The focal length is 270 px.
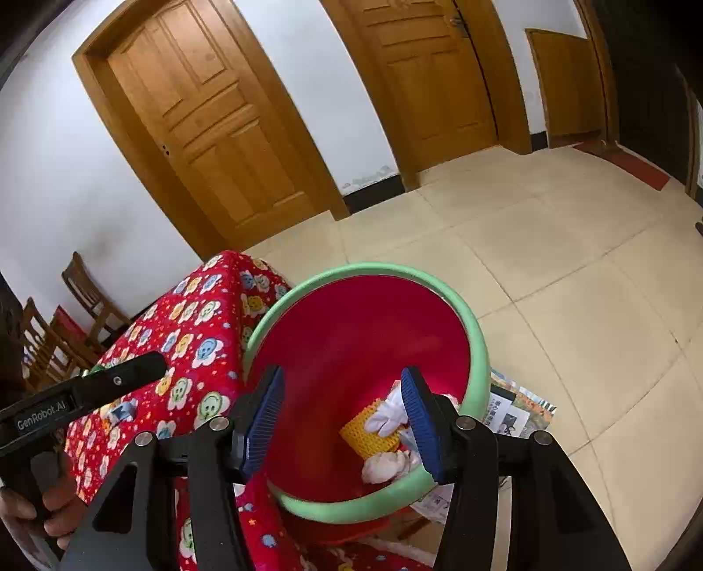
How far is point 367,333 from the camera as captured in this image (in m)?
0.34

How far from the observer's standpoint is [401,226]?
1.26 metres

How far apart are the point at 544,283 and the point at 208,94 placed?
1.86 m

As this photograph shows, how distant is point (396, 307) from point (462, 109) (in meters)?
1.75

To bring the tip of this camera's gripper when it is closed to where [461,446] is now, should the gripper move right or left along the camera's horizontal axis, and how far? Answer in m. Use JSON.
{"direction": "right", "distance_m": 0.034}

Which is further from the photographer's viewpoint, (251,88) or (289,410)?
(251,88)

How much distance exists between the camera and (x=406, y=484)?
0.407 feet

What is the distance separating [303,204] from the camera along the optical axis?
1.64 meters

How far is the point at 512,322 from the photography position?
706 millimetres

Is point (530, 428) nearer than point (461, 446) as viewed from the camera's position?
No

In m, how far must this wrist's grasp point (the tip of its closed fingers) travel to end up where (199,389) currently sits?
0.16

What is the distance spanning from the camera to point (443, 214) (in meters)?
1.20

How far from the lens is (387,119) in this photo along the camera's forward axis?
116.9 centimetres

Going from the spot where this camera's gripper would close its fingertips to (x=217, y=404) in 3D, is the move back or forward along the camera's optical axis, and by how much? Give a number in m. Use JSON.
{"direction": "forward", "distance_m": 0.065}

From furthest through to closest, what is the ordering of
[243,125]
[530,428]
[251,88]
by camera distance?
[243,125] → [251,88] → [530,428]

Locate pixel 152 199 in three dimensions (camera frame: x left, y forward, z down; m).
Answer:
(1.155, 1.243, -0.605)

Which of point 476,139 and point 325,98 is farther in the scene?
point 476,139

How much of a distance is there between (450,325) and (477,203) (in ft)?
3.88

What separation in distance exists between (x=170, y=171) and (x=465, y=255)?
172.6cm

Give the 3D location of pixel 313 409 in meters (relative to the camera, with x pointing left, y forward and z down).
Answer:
(0.044, 0.350, 0.149)

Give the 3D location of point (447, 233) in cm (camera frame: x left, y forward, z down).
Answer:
(-44.2, 109.9, -29.0)

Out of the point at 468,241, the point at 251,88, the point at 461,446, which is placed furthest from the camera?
the point at 251,88

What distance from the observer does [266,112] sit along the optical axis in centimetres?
121.3

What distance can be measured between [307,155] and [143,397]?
4.383ft

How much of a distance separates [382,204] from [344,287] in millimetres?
1307

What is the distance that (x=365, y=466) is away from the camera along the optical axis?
13.10 inches

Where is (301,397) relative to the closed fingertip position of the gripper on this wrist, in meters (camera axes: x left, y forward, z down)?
(0.058, 0.206, 0.089)
